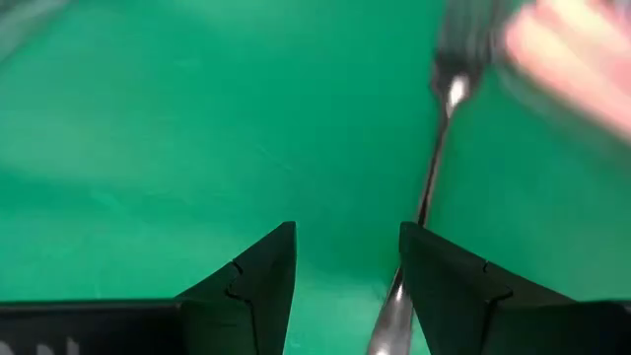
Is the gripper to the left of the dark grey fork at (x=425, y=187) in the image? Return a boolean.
true
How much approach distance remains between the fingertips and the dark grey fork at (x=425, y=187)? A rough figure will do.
approx. 0.05m
